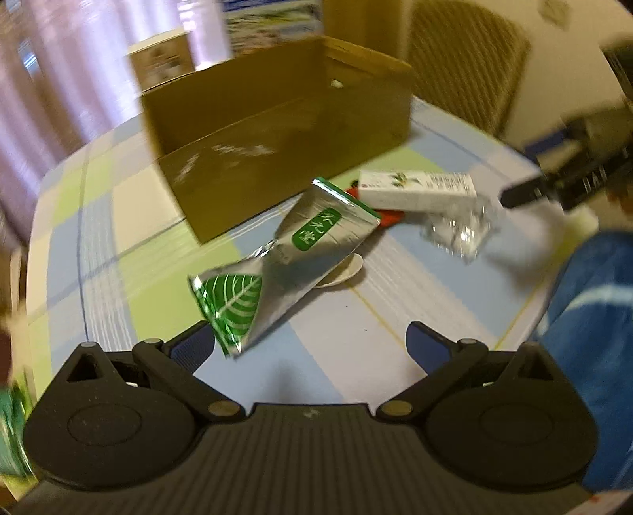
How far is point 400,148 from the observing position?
1.355 ft

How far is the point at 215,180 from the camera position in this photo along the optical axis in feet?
0.923

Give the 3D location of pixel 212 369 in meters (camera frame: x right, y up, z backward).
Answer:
(-0.089, -0.106, -0.243)

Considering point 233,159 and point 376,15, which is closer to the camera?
point 233,159

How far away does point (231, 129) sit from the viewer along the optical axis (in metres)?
0.250

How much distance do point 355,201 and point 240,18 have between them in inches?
21.49

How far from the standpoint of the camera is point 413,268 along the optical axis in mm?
290

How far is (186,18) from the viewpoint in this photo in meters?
1.014

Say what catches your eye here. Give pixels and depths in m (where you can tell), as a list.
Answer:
- white carton (419, 188): 0.280 m
- silver-green foil pouch (300, 245): 0.253 m
- crumpled clear plastic pack (458, 232)
- blue sleeve (593, 336)
- open cardboard box (277, 150): 0.298 m

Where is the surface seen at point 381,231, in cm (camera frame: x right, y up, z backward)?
(7.9, 2.2, -32.1)

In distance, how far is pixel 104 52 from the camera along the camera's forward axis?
88.5 cm

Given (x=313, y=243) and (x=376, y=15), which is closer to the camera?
(x=313, y=243)

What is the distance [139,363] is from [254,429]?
0.050 metres

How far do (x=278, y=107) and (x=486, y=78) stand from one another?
785 mm

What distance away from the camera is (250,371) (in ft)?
0.787

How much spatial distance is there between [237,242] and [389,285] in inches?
6.82

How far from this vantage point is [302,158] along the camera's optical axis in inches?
12.87

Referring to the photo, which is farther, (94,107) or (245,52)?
(94,107)
